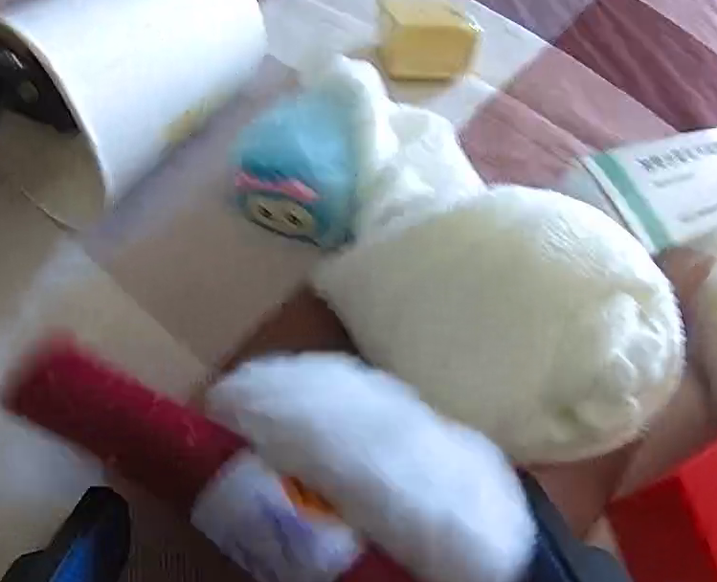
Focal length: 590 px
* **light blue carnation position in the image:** Not in the image.
* **the point at <317, 377> distance to camera (m):** 0.103
* **blue plush pixel:** <300, 174>
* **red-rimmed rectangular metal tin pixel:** Not in frame.
* **yellow block in frame:** Yes.
* **the point at <31, 188> camera depth (m):** 0.169
